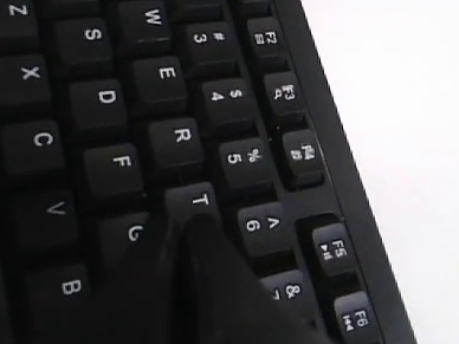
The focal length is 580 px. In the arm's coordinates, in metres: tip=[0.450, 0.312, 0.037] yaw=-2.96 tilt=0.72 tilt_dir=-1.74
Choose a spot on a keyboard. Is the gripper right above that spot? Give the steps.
Keyboard: pixel (33, 77)
Where the gripper would land: (141, 291)
Gap right in the image ≈ -0.031 m
Gap up in the image ≈ 0.054 m
Image right, in the arm's axes = (cos(yaw), sin(yaw)) = (cos(-2.96), sin(-2.96)) = (-0.984, -0.181)
Image up, in the arm's axes = (-sin(yaw), cos(yaw)) = (0.181, -0.984)
Move = gap right × image right + gap up × image up = -0.031 × (-0.984, -0.181) + 0.054 × (0.181, -0.984) = (0.040, -0.048) m
Target = tip + move = (0.450, 0.312) + (0.040, -0.048) = (0.490, 0.264) m
Distance to move = √(0.040² + (-0.048)²) = 0.062 m
Lined up (within 0.02 m)? 0.062 ≥ 0.02, so no
